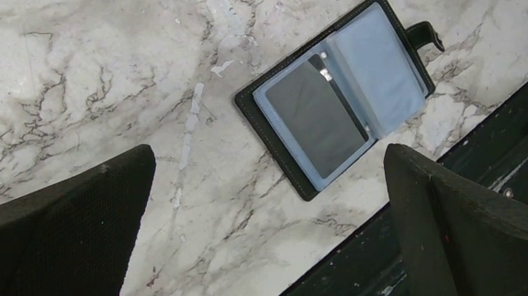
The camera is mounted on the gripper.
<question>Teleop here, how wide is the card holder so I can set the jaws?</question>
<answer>It measures about 99 mm.</answer>
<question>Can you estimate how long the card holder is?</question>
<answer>About 169 mm, I think.</answer>
